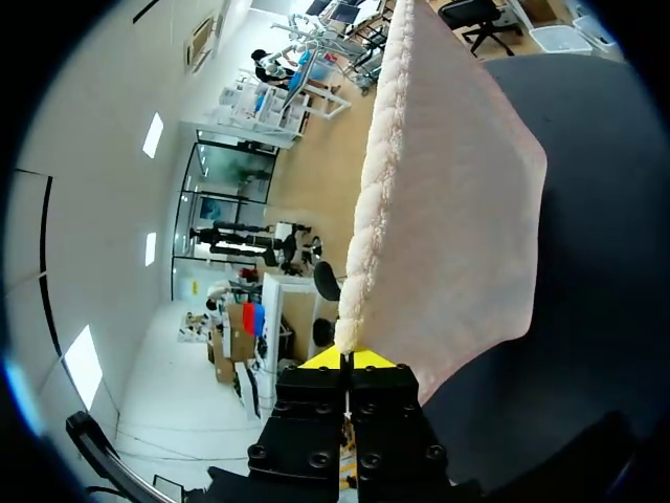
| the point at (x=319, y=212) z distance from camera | 253.9 cm |
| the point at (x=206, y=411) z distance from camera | 151.6 cm |
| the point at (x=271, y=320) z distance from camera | 153.5 cm |
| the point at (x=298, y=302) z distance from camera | 268.6 cm |
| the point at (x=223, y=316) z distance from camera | 236.7 cm |
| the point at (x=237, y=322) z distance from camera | 234.9 cm |
